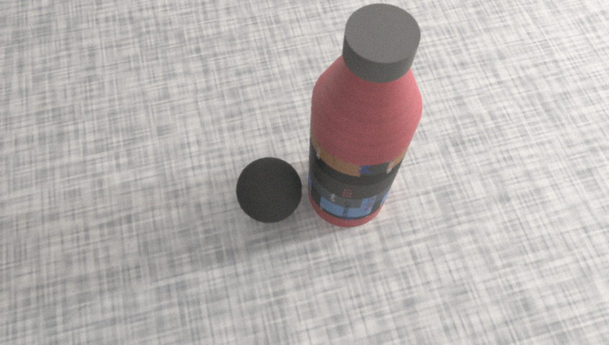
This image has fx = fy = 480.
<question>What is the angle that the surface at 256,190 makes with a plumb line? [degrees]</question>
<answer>60</answer>
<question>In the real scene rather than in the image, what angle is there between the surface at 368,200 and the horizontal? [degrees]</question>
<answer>90</answer>
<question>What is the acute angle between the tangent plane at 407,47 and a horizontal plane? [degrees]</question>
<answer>0</answer>
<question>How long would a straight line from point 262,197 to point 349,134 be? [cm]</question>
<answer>9.1</answer>
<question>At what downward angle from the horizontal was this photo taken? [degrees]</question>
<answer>65</answer>
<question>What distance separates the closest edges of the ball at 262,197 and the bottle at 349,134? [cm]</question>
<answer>0.5</answer>
